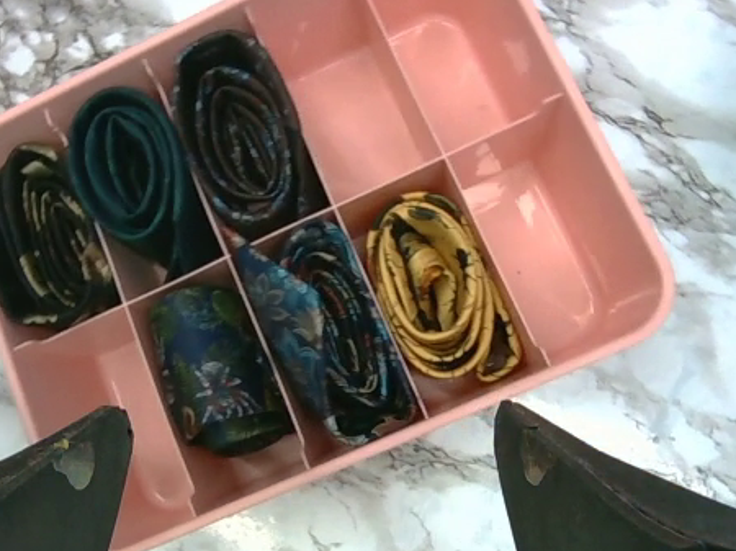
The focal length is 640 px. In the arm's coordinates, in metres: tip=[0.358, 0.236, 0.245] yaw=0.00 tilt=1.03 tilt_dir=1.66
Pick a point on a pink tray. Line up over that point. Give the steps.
Pink tray: at (430, 80)
Spot straight below the gripper: (370, 429)
Error right in the picture ≈ 0.035 m
Error up in the picture ≈ 0.207 m
Picture right, in the arm's axes = (cos(yaw), sin(yaw)) = (cos(0.00), sin(0.00)) = (1.000, 0.000)
Picture up, in the arm's axes = (-sin(yaw), cos(yaw)) = (0.000, 1.000)
Move = error right * picture right + error up * picture up = 0.035 * (1.000, 0.000) + 0.207 * (0.000, 1.000) = (0.035, 0.207) m
Target = tip + move = (0.358, 0.236) + (0.035, 0.207) = (0.393, 0.443) m
Length of the move = sqrt(0.035^2 + 0.207^2) = 0.210 m
Already lined up (within 0.02 m)? 0.210 >= 0.02, so no
